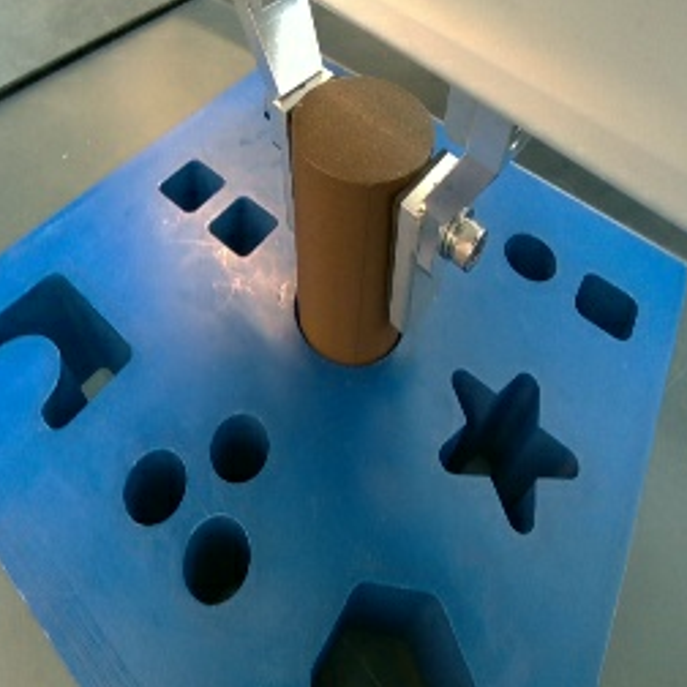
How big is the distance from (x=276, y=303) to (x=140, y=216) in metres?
0.07

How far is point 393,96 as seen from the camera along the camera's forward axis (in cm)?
12.3

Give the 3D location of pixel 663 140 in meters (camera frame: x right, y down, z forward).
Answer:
(0.048, -0.023, 0.064)

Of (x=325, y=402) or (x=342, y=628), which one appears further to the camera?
(x=325, y=402)

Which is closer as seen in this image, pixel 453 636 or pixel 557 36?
pixel 557 36

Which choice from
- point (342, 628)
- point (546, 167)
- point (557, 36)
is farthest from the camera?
point (546, 167)

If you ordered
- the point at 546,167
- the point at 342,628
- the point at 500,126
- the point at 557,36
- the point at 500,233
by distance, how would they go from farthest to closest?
the point at 546,167 > the point at 500,233 > the point at 342,628 > the point at 500,126 > the point at 557,36

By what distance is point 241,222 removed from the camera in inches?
7.69

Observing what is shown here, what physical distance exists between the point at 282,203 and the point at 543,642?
0.501ft

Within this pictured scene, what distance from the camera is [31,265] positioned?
16.1cm

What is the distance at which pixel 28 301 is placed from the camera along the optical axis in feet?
0.52

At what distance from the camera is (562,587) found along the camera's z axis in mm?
121

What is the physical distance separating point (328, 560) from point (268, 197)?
0.397 ft

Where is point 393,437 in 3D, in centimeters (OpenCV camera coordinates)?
(1.6, 2.3, 13.9)

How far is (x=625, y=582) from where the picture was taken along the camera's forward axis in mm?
172

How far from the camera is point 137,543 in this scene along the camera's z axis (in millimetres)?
117

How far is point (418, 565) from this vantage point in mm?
121

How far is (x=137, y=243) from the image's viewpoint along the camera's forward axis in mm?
170

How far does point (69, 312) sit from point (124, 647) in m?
0.11

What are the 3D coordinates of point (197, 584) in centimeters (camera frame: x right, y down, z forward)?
(-4.4, 5.4, 12.6)

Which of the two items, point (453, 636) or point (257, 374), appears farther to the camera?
point (257, 374)

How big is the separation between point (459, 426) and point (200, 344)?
3.63 inches
